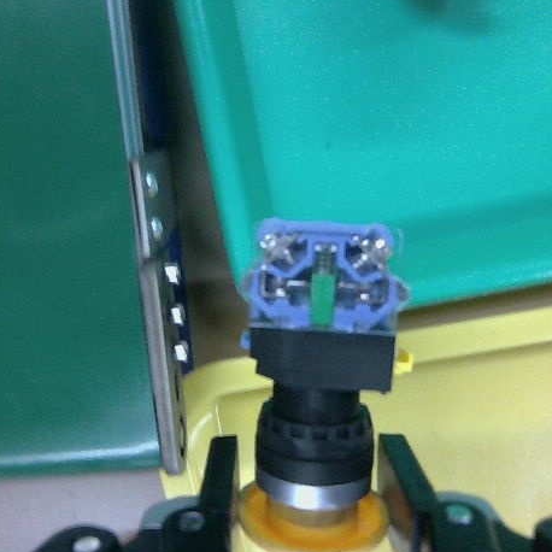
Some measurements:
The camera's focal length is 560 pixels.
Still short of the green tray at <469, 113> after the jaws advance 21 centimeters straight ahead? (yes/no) no
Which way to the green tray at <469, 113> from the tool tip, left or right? right
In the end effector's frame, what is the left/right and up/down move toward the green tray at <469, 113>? 7.2 centimeters to the right, 11.3 centimeters up
